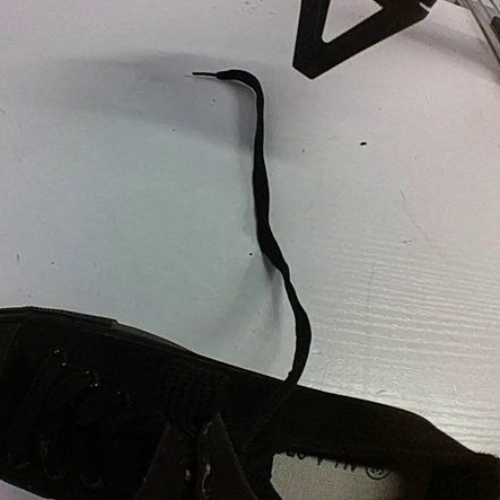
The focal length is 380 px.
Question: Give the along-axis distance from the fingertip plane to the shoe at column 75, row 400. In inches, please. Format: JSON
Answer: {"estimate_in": 1.1}

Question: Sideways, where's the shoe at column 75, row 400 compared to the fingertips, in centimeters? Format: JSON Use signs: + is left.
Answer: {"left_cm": 4.8}

